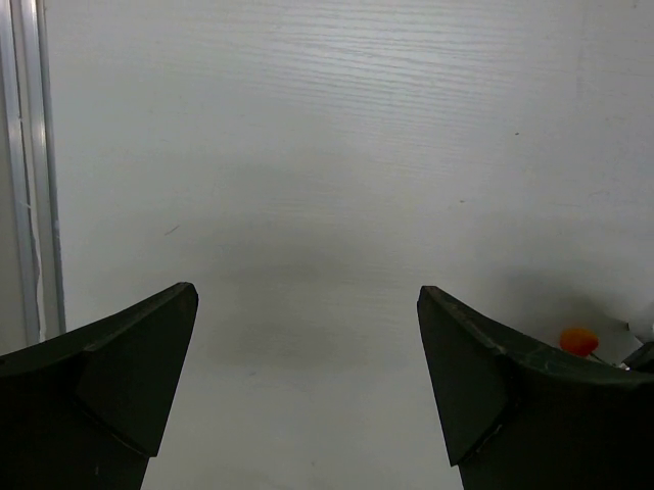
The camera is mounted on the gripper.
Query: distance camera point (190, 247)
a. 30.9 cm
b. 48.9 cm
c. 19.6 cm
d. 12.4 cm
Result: a.
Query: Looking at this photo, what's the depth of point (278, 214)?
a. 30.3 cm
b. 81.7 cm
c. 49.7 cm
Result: a.
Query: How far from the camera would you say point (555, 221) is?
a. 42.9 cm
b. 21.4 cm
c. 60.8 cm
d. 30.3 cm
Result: d.
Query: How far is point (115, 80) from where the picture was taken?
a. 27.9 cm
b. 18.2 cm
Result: a.
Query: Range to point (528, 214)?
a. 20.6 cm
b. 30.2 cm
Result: b.
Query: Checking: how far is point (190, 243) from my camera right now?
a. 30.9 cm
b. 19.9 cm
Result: a.
